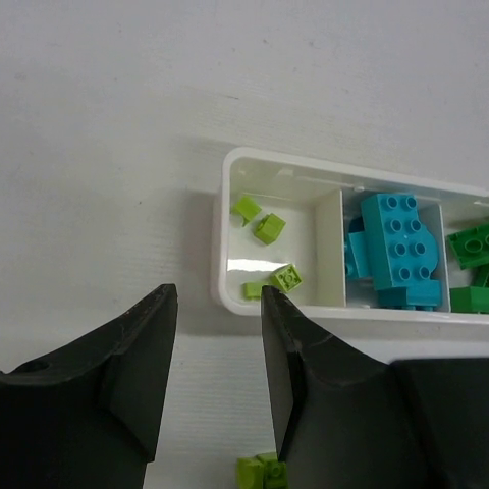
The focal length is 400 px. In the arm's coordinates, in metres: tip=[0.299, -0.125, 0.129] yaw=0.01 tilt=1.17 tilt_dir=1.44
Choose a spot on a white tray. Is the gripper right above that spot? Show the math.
White tray: pixel (315, 194)
Going straight down, the gripper lands at: (174, 320)
Offset right in the picture ≈ 0.092 m
Offset up in the picture ≈ 0.087 m
Picture right, in the arm's axes = (cos(yaw), sin(yaw)) = (cos(0.01), sin(0.01)) = (1.000, 0.010)
Picture up, in the arm's axes = (-sin(yaw), cos(yaw)) = (-0.010, 1.000)
Move = offset right · picture right + offset up · picture up = 0.092 · (1.000, 0.010) + 0.087 · (-0.010, 1.000) = (0.091, 0.088) m
New position = tip + move = (0.299, -0.125) + (0.091, 0.088) = (0.390, -0.037) m
Length of the move = √(0.091² + 0.088²) = 0.127 m
Lined up (within 0.02 m)? 0.127 ≥ 0.02, so no
